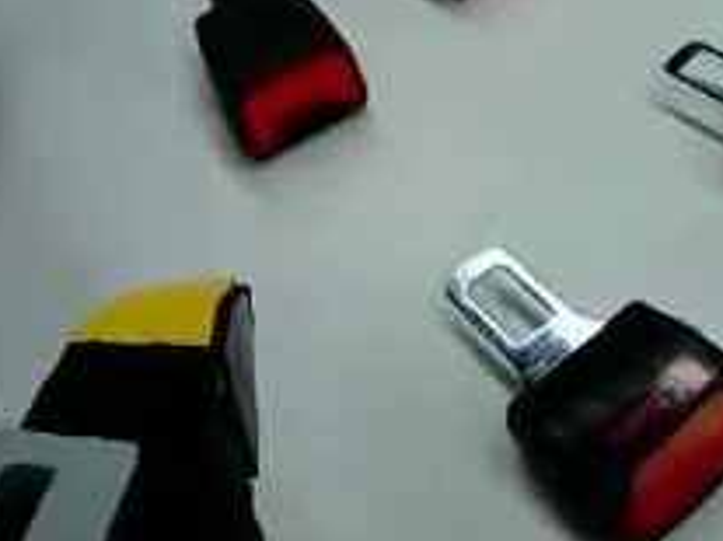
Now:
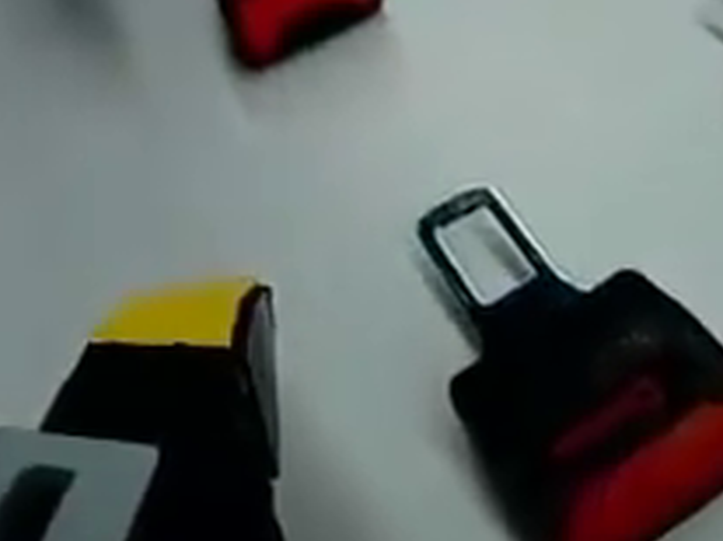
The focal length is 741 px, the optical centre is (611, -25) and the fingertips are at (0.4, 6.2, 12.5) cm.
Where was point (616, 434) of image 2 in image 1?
[652, 425]
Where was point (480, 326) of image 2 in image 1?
[514, 364]
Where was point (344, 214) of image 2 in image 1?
[369, 285]
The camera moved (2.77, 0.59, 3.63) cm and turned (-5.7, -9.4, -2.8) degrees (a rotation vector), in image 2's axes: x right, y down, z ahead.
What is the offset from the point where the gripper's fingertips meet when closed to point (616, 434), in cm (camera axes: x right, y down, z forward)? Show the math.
Same point in image 1: (652, 425)
Lens distortion: large, but it mostly cancels out here
Corrected for the turn = (652, 425) rotated by (5.7, 9.4, 2.8) degrees = (751, 341)
Shift in x = 751 - 616 = 135 px
Pixels from centre = 751 - 611 = 140 px
Depth = (focal length * move right - pixels from centre * move ahead) / shift = (741 * 2.77 - 140 * 3.63) / 135 = (2052.57 - 508.2) / 135 = 1544.37 / 135 = 11.4 cm
Right of the camera ≈ 0.1 cm
Down from the camera ≈ 8.2 cm
From the fingertips = (right, down, depth) - fingertips = (0.1, 8.2, 11.4) - (0.4, 6.2, 12.5) = (-0.3, 2.0, -1.1) cm
If I closed now, would that point be between the fingertips? no
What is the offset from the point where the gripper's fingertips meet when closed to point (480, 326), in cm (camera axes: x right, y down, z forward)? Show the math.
Same point in image 1: (514, 364)
Lens distortion: large, but it mostly cancels out here
Corrected for the turn = (514, 364) rotated by (5.7, 9.4, 2.8) degrees = (622, 269)
Shift in x = 622 - 480 = 142 px
Pixels from centre = 622 - 611 = 11 px
Depth = (focal length * move right - pixels from centre * move ahead) / shift = (741 * 2.77 - 11 * 3.63) / 142 = (2052.57 - 39.93) / 142 = 2012.64 / 142 = 14.2 cm
Right of the camera ≈ -2.8 cm
Down from the camera ≈ 7.4 cm
From the fingertips = (right, down, depth) - fingertips = (-2.8, 7.4, 14.2) - (0.4, 6.2, 12.5) = (-3.2, 1.2, 1.7) cm
If I closed now, would that point be between the fingertips? no
